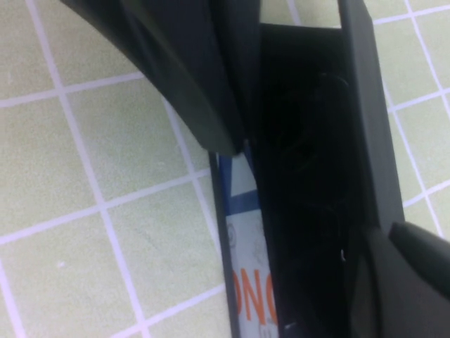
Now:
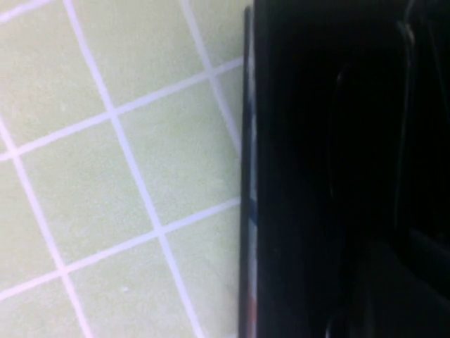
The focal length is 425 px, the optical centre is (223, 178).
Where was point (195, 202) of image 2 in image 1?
[138, 180]
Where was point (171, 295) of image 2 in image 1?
[111, 270]
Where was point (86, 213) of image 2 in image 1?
[25, 184]
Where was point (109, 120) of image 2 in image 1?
[57, 96]
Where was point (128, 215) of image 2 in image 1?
[70, 189]
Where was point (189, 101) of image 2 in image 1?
[136, 91]
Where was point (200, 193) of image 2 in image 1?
[142, 172]
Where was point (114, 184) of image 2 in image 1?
[57, 157]
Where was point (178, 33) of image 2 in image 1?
hidden
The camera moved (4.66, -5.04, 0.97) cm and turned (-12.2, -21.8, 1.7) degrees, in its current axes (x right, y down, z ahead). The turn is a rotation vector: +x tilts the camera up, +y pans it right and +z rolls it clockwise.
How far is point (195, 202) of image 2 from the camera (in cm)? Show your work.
Match in image 1: (138, 180)
Lens distortion: small
Corrected for the turn = (138, 180) rotated by (12.2, 21.8, -1.7) degrees = (301, 87)
Disparity in y = 87 - 202 = -115 px
Pixels from centre = 87 - 178 = -91 px
Depth = (focal length × move down - pixels from centre × move ahead) / disparity = (425 × (-5.04) - (-91) × 0.97) / (-115) = (-2142 - (-88.27)) / (-115) = -2053.73 / (-115) = 17.9 cm
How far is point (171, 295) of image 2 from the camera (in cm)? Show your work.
Match in image 1: (111, 270)
Lens distortion: small
Corrected for the turn = (111, 270) rotated by (12.2, 21.8, -1.7) degrees = (278, 177)
Disparity in y = 177 - 295 = -118 px
Pixels from centre = 177 - 178 = -1 px
Depth = (focal length × move down - pixels from centre × move ahead) / disparity = (425 × (-5.04) - (-1) × 0.97) / (-118) = (-2142 - (-0.97)) / (-118) = -2141.03 / (-118) = 18.1 cm
